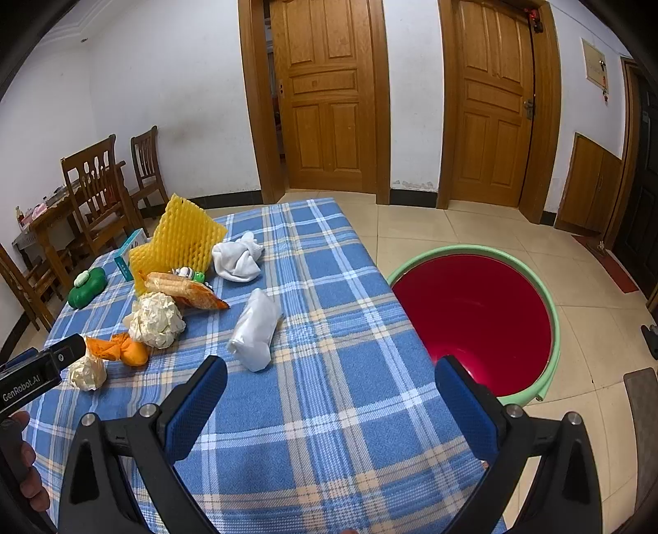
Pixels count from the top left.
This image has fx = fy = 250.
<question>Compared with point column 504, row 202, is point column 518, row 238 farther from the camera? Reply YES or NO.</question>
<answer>NO.</answer>
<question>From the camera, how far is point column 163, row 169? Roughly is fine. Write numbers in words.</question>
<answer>One hundred seventy-seven centimetres.</answer>
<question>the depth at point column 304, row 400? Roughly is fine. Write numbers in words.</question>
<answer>Seventeen centimetres.</answer>
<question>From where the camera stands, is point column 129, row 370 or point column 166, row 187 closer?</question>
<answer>Point column 129, row 370.</answer>
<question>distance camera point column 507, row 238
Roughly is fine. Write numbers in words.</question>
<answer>One hundred thirty-six centimetres.</answer>
